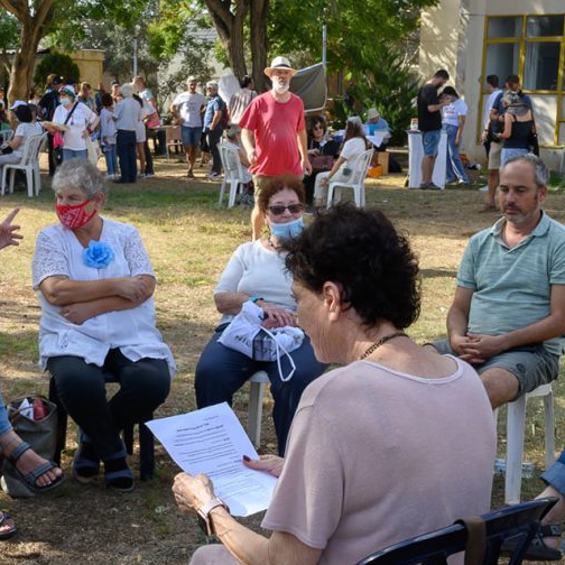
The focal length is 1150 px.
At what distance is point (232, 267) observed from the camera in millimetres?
5547

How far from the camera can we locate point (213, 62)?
43984mm

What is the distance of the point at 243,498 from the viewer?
2.71 metres

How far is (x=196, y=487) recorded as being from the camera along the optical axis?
8.44 feet

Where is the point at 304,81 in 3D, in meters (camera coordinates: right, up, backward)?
(0.32, 3.13, -18.57)

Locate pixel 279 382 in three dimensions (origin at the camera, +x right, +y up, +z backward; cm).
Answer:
(-1, -45, -518)

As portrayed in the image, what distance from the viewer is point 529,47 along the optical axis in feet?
84.2

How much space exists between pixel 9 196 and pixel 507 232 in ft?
43.9

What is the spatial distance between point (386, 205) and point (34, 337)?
9650 millimetres

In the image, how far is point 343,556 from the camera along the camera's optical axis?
87.0 inches

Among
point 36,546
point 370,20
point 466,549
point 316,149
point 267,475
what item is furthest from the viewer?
point 370,20

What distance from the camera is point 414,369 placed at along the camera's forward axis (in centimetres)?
228

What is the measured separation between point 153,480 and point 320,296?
10.4ft

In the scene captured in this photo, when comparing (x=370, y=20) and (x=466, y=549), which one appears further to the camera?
(x=370, y=20)

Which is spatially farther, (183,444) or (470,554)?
(183,444)

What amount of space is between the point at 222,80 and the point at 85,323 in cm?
1466

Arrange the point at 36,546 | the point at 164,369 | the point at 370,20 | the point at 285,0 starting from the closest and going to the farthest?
the point at 36,546, the point at 164,369, the point at 285,0, the point at 370,20

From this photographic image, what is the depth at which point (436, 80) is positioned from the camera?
18700mm

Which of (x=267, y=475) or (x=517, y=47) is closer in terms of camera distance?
(x=267, y=475)

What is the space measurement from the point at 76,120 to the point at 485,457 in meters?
16.8

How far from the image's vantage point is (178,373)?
7.16 m

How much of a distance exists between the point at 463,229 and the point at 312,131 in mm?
3819

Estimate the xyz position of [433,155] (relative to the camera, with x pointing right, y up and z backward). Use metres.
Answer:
(2.47, 2.07, -19.58)
